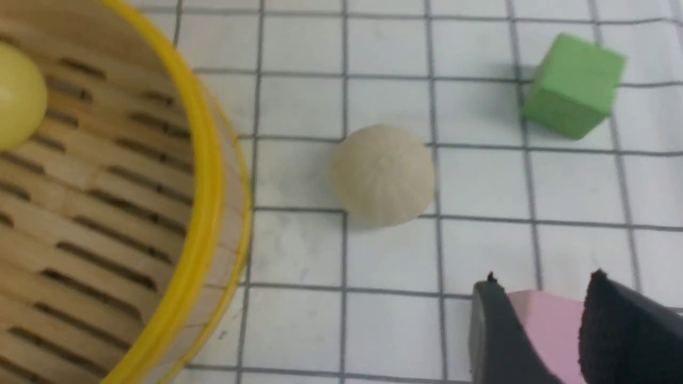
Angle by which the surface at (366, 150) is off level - 13 deg
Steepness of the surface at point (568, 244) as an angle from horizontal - 0 deg
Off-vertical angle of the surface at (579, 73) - 88 deg
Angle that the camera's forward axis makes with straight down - 19 deg
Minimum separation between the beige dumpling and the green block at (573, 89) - 5.8 cm
